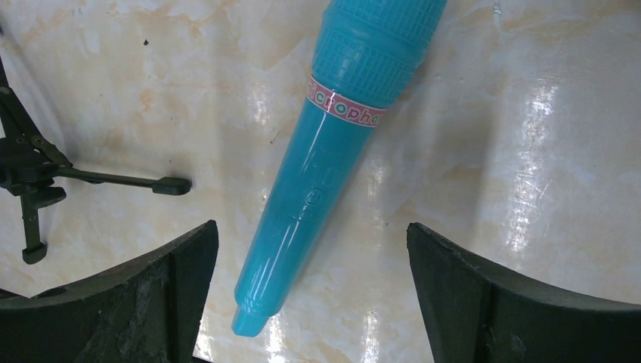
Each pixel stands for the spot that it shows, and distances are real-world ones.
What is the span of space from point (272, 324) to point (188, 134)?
0.142 meters

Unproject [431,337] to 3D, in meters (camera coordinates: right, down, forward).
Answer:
(0.040, 0.056, 0.118)

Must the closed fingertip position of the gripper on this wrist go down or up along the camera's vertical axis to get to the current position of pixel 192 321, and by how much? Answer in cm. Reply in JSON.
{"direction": "down", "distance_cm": 2.9}

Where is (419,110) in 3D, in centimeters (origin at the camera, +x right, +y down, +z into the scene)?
(4.8, -3.6, 15.9)

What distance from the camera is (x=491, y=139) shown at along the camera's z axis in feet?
0.497

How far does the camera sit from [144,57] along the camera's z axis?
8.20 inches

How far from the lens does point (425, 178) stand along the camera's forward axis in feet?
0.548

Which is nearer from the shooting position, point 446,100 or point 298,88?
point 446,100

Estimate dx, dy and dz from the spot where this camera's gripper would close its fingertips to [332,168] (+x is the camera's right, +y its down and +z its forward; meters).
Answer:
(0.010, -0.028, 0.001)

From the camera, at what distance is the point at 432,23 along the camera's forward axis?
122 mm

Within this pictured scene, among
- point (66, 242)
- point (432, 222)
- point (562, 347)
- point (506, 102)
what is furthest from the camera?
point (66, 242)

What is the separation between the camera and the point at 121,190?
0.249 metres

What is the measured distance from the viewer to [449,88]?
5.99 inches

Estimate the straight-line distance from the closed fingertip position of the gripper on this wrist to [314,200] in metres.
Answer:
0.015

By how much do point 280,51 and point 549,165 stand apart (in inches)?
5.64

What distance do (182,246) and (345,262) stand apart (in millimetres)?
109

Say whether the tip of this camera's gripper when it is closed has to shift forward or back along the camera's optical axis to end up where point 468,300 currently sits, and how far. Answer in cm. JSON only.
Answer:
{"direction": "back", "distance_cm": 6.0}

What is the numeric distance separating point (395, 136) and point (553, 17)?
0.261 feet

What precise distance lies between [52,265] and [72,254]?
0.038 meters

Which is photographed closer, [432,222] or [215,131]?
[432,222]

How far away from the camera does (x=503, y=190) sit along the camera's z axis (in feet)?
0.510

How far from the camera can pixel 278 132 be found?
18.9 centimetres

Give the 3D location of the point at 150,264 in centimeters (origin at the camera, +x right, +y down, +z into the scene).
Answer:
(-4.9, 2.3, 9.3)

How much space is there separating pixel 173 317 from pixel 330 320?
131mm

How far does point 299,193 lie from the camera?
0.517ft

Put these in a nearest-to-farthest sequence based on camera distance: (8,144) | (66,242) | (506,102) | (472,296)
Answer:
(472,296) < (506,102) < (8,144) < (66,242)

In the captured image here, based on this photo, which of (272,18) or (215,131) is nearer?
(272,18)
